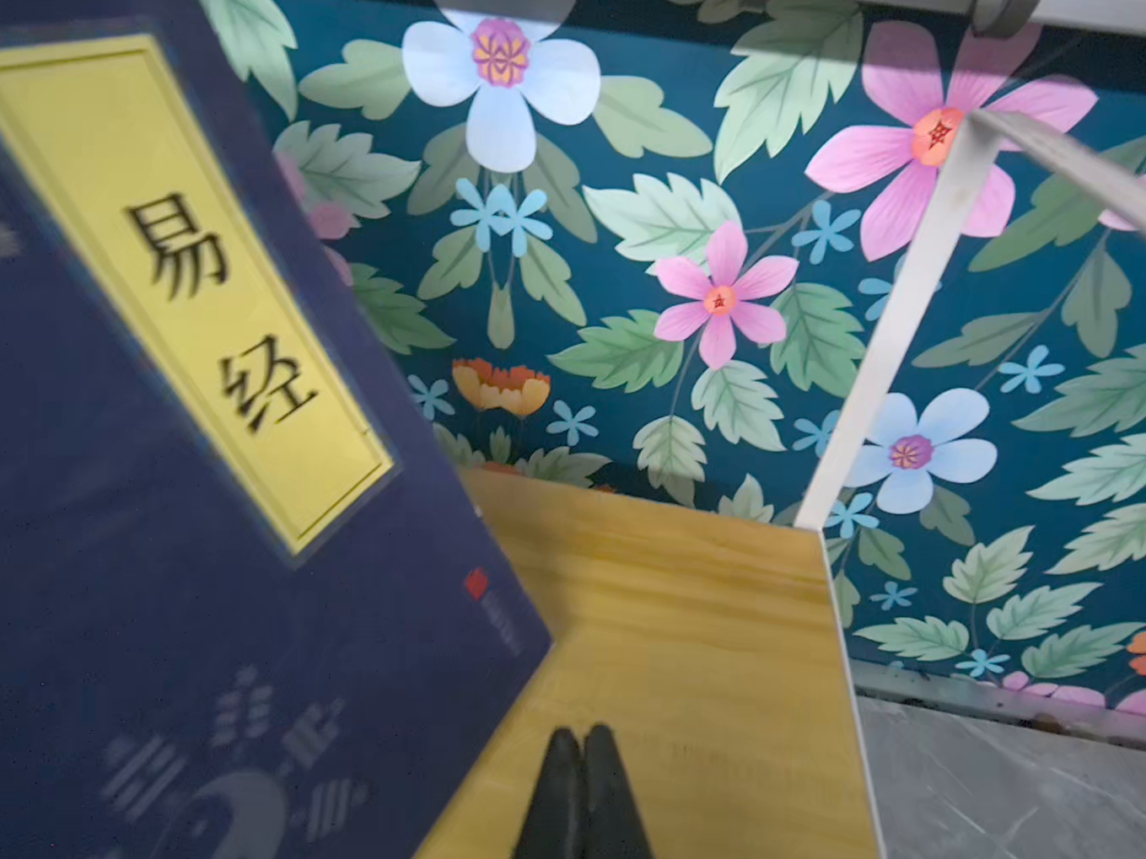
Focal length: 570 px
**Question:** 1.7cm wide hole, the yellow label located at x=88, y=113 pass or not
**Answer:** no

